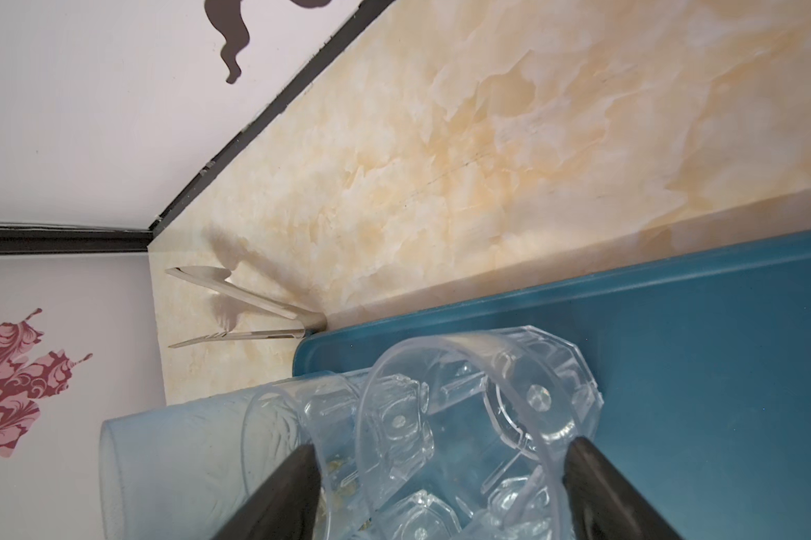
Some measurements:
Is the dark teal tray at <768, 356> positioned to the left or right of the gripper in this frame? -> right
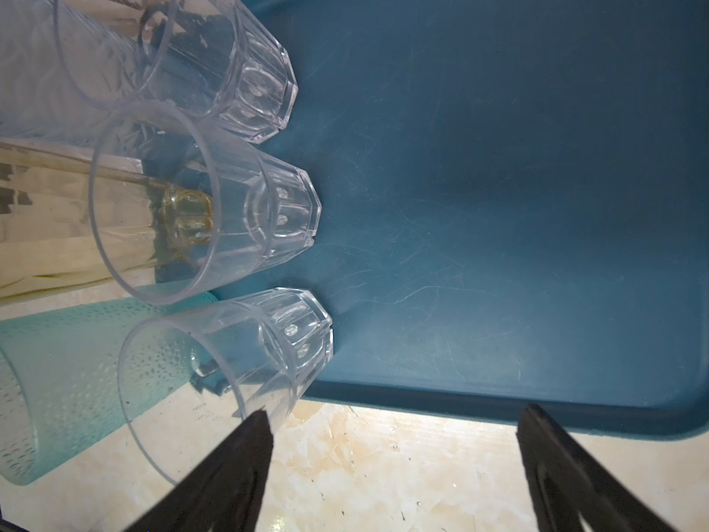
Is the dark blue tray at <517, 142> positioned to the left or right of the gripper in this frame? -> right
